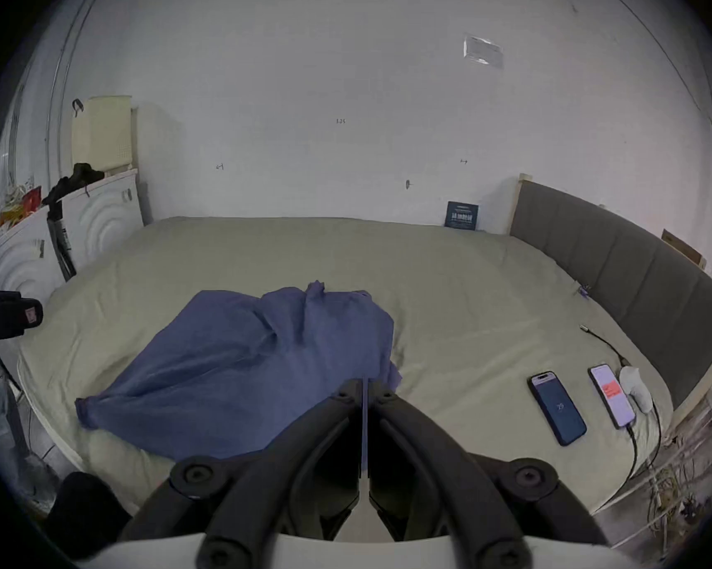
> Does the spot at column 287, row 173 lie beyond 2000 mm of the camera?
nope
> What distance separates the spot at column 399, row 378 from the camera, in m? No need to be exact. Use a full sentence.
Seen from the camera, the spot at column 399, row 378 lies at a depth of 0.35 m.
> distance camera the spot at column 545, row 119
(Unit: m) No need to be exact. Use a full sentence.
In this image, the depth of the spot at column 545, row 119 is roughly 0.77 m.
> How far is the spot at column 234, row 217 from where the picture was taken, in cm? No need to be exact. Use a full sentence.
In this image, the depth of the spot at column 234, row 217 is roughly 115 cm.
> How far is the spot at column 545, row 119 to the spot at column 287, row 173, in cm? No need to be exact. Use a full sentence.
Between the spot at column 545, row 119 and the spot at column 287, row 173, the distance is 141 cm.
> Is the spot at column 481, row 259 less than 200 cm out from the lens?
yep
